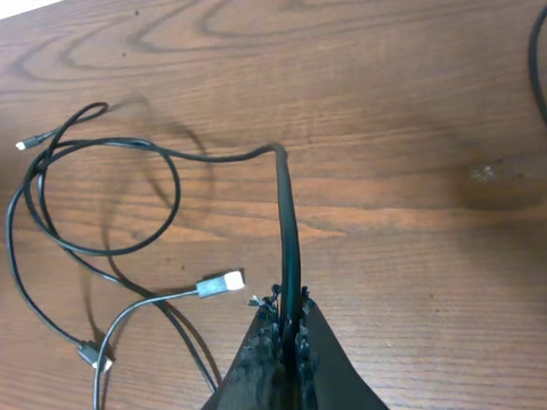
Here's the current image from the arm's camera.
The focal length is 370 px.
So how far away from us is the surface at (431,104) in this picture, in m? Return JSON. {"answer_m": 0.300}
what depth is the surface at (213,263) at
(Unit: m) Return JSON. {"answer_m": 0.326}
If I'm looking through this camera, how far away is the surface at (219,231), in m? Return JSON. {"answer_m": 0.333}
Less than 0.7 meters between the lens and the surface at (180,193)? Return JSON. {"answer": true}
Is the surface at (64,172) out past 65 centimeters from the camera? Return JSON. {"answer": false}
